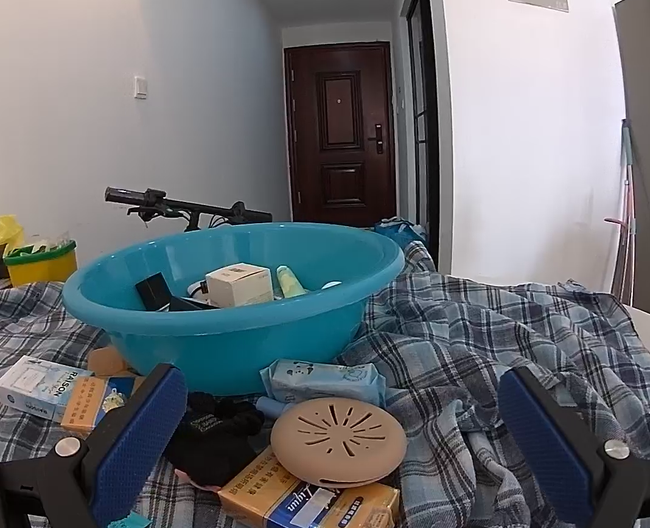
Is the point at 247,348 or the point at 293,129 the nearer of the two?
the point at 247,348

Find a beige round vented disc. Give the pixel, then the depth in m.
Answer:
(339, 432), 0.211 m

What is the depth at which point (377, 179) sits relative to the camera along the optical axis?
4164 millimetres

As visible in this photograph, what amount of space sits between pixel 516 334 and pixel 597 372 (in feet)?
0.30

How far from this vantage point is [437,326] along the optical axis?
1.155ft

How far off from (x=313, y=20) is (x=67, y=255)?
161.58 inches

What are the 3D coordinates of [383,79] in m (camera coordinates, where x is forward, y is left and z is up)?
(3.821, -0.641, 2.071)

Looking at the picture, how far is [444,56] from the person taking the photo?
1.41 meters

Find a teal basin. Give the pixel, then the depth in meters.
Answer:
(229, 345), 0.244 meters

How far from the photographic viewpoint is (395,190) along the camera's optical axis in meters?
4.17

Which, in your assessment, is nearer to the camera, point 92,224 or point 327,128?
point 92,224

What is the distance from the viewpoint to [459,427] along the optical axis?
0.21 metres

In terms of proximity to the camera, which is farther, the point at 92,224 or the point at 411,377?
the point at 92,224

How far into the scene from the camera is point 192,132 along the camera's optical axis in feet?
5.89

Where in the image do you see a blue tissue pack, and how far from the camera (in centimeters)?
(322,380), 24.8 centimeters

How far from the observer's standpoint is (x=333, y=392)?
24.5 cm

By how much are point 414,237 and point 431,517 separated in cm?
264.8

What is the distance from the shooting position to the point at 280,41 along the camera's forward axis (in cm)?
366.0

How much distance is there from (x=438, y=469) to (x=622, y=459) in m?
0.17

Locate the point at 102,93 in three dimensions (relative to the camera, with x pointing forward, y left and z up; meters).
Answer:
(1.051, 0.790, 0.596)
